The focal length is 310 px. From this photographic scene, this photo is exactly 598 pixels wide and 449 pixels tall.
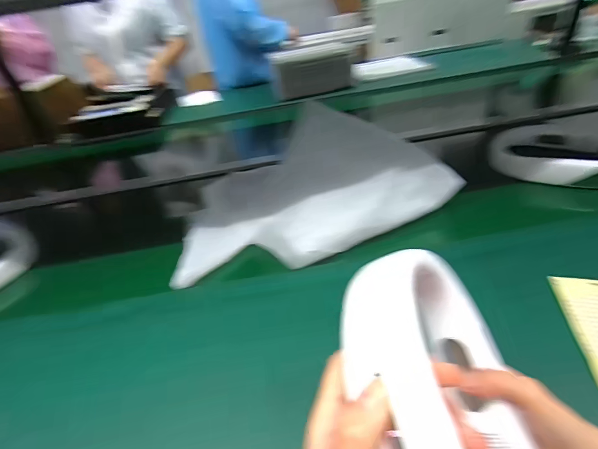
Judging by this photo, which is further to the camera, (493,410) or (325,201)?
(325,201)

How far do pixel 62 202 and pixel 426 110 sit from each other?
205.1cm

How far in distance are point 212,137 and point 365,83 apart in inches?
41.21

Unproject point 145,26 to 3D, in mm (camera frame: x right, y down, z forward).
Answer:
(-715, -917, 1448)

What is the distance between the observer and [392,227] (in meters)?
0.557

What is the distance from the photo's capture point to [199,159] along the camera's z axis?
2.017 m

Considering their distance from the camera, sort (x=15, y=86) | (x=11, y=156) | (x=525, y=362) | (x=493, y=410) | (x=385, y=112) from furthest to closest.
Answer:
(x=385, y=112), (x=11, y=156), (x=15, y=86), (x=525, y=362), (x=493, y=410)

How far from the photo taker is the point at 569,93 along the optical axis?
59.38 inches

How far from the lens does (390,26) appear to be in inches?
63.07

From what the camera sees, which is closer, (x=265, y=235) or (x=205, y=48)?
(x=265, y=235)

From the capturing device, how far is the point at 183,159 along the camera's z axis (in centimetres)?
204.9

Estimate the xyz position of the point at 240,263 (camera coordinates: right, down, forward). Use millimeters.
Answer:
(-106, 71, 566)

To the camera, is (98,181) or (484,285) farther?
(98,181)

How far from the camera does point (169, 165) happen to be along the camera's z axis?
2.059 m

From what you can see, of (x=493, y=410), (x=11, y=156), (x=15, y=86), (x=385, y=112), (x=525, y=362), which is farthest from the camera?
(x=385, y=112)

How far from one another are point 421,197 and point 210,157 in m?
1.707

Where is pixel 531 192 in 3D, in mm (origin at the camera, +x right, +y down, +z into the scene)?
(489, -66, 655)

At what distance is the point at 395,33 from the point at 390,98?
34.5cm

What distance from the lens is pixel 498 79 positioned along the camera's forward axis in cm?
147.2

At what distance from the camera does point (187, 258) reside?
0.538m

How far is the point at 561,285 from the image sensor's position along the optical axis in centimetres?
41.6

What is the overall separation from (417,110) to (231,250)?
1.661 metres

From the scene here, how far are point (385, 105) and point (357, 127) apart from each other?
59.71 inches
